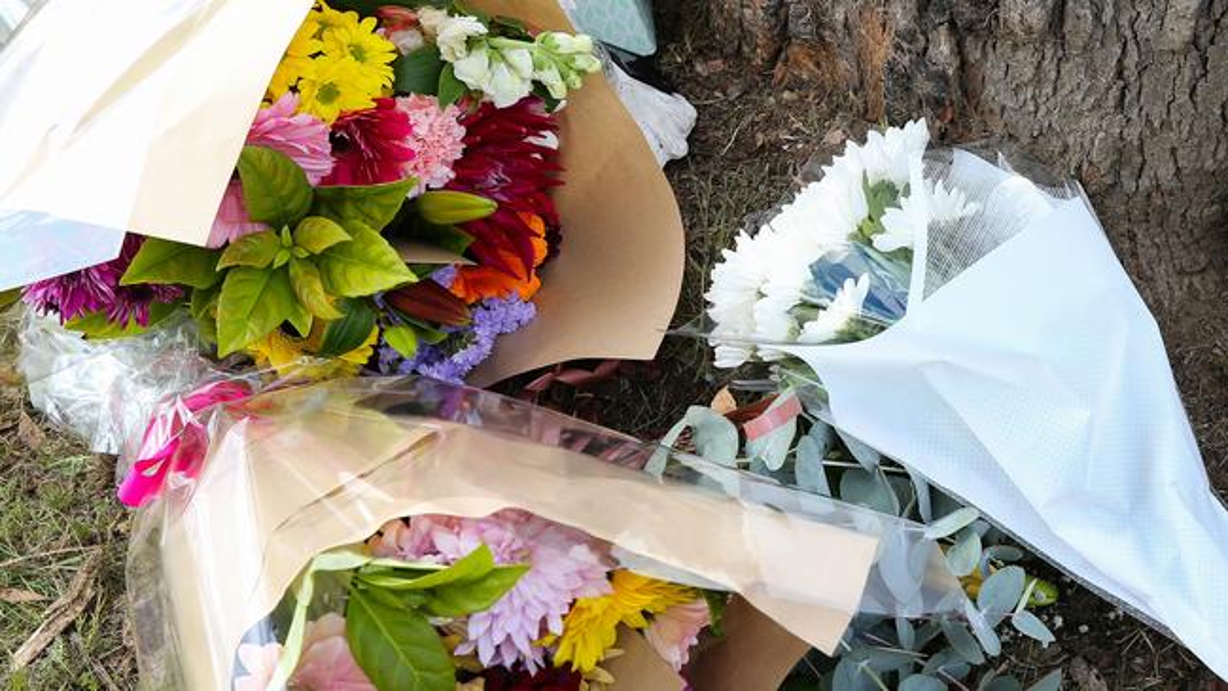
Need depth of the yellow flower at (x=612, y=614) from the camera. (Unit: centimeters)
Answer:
Approximately 104.5 centimeters
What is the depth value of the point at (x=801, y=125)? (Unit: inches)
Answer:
Approximately 59.0 inches
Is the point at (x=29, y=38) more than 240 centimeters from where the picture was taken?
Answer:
No
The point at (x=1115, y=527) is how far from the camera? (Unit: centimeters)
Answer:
Approximately 107.8 centimeters
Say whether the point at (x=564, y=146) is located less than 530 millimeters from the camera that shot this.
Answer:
No
